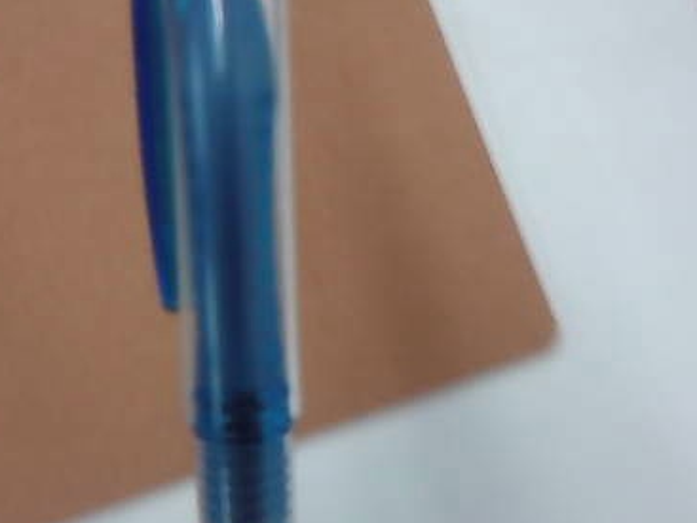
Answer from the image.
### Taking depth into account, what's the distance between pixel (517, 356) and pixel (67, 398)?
As the crow flies, pixel (517, 356) to pixel (67, 398) is 13 centimeters.

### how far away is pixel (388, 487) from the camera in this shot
The camera is separated from pixel (388, 487) by 25 centimeters.

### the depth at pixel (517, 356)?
The camera is separated from pixel (517, 356) by 25 centimeters.

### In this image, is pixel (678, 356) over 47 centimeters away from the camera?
no

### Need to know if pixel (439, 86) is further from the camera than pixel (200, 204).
yes

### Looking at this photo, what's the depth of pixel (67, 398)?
Measured from the camera, pixel (67, 398) is 26 centimeters away.

